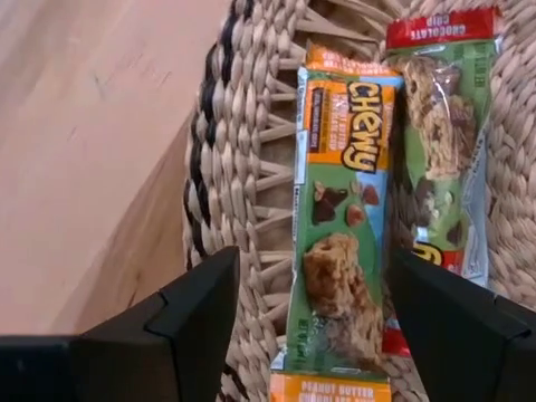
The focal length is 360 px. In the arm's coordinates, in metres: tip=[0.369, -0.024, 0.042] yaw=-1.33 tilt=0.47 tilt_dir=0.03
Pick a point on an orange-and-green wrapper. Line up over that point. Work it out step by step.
Orange-and-green wrapper: pixel (341, 212)
Spot straight below the gripper: (313, 264)
Gap right in the picture ≈ 0.010 m
Gap up in the picture ≈ 0.017 m
Picture right, in the arm's axes = (cos(yaw), sin(yaw)) = (cos(-1.33), sin(-1.33)) = (0.238, -0.971)
Picture up, in the arm's axes = (-sin(yaw), cos(yaw)) = (0.971, 0.238)
Move = gap right * picture right + gap up * picture up = 0.010 * (0.238, -0.971) + 0.017 * (0.971, 0.238) = (0.019, -0.006) m
Target = tip + move = (0.369, -0.024) + (0.019, -0.006) = (0.388, -0.030) m
Distance to move = sqrt(0.019^2 + (-0.006)^2) = 0.01992 m
Lined up already (within 0.02 m)? 0.01992 < 0.02, so yes
